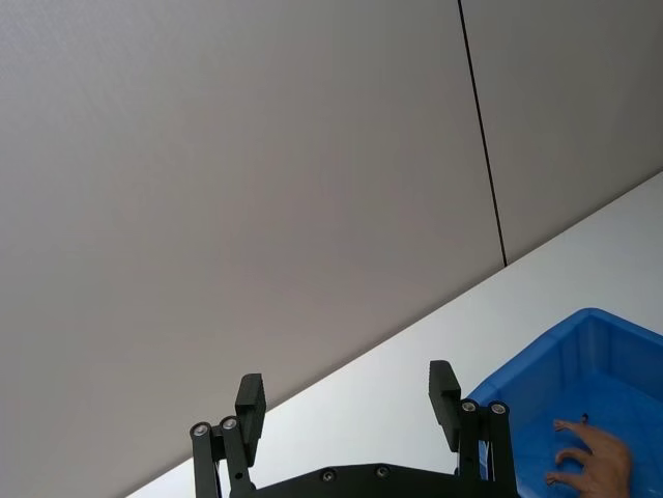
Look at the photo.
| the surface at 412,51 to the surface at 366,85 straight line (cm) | 6.3 |
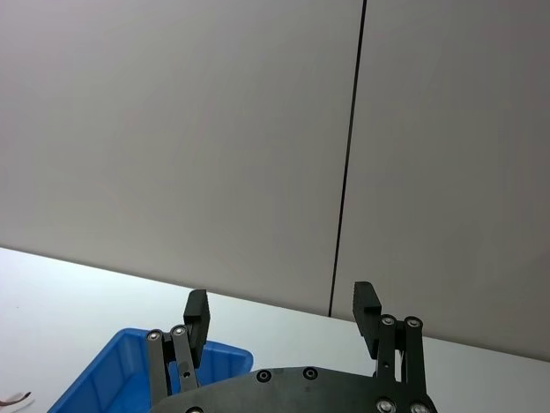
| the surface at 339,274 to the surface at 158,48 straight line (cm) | 42.4 |
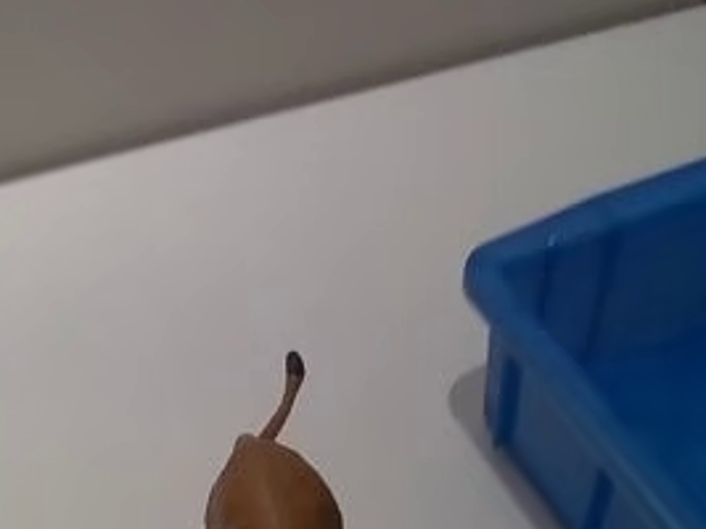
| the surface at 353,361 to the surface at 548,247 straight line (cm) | 9.2 |
